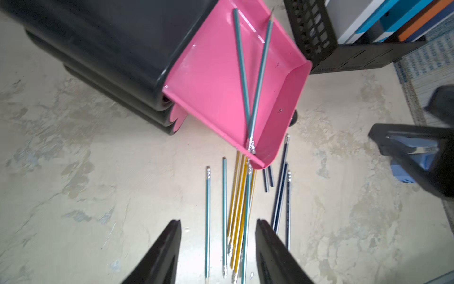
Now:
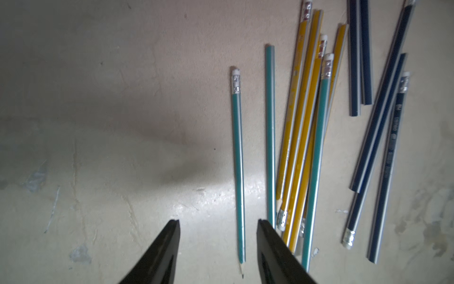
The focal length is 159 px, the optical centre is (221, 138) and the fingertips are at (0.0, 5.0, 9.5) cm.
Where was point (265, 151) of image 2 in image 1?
[221, 208]
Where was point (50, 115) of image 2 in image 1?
[121, 185]
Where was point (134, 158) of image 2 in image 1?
[156, 208]
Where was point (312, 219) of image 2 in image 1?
[245, 250]
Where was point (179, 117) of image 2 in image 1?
[181, 188]
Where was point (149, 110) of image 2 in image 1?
[167, 184]
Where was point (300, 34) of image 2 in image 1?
[238, 154]
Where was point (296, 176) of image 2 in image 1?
[237, 223]
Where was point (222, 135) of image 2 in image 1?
[200, 198]
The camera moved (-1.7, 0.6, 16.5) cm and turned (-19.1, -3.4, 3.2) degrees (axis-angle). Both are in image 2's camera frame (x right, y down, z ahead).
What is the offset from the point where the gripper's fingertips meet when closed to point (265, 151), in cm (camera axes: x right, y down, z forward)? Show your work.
Same point in image 1: (221, 208)
Lens distortion: small
Corrected for the turn = (221, 208) rotated by (19.1, 3.4, -3.2) degrees = (232, 151)
Disparity in x = 232 - 265 = -33 px
Pixels from centre = 232 - 221 = 11 px
Depth = (focal length * move right - pixels from centre * move ahead) / disparity = (159 * (-1.7) - 11 * 16.5) / (-33) = (-270.3 - 181.5) / (-33) = -451.8 / (-33) = 13.7 cm
Right of the camera = (x - centre x) * depth / focal length = (265 - 221) * 13.7 / 159 = 3.8 cm
Down from the camera = (y - centre y) * depth / focal length = (151 - 138) * 13.7 / 159 = 1.1 cm
From the fingertips = (right, down, depth) - fingertips = (3.8, 1.1, 13.7) - (0.0, 5.0, 9.5) = (3.8, -3.9, 4.2) cm
Between the fingers? no
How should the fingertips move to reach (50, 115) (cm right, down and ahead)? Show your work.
Same point in image 1: (121, 185)
Lens distortion: small
Corrected for the turn = (121, 185) rotated by (19.1, 3.4, -3.2) degrees = (139, 135)
Disparity in x = 139 - 50 = 89 px
Pixels from centre = 139 - 221 = -82 px
Depth = (focal length * move right - pixels from centre * move ahead) / disparity = (159 * (-1.7) - (-82) * 16.5) / 89 = (-270.3 - (-1353)) / 89 = 1082.7 / 89 = 12.2 cm
Right of the camera ≈ -13.1 cm
Down from the camera ≈ -1.6 cm
From the fingertips = (right, down, depth) - fingertips = (-13.1, -1.6, 12.2) - (0.0, 5.0, 9.5) = (-13.1, -6.6, 2.7) cm
Between the fingers? no
